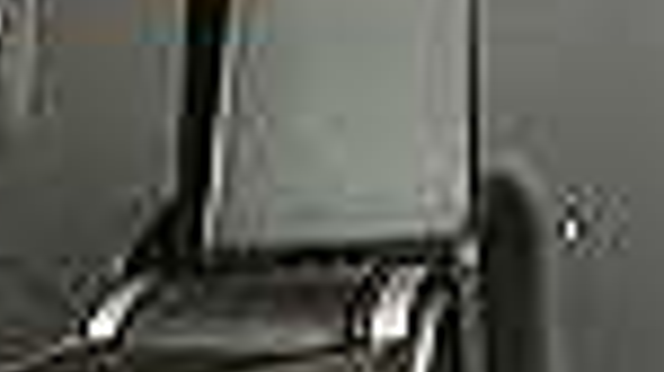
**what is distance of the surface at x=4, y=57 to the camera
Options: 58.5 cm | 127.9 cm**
58.5 cm

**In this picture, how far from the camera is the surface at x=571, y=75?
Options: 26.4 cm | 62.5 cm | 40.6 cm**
40.6 cm

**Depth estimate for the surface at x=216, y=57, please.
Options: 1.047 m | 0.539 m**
0.539 m

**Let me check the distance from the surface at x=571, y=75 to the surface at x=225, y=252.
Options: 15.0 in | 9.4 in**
9.4 in

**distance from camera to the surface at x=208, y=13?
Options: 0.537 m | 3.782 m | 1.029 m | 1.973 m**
0.537 m

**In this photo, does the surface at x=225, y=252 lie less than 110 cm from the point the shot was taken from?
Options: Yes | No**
Yes

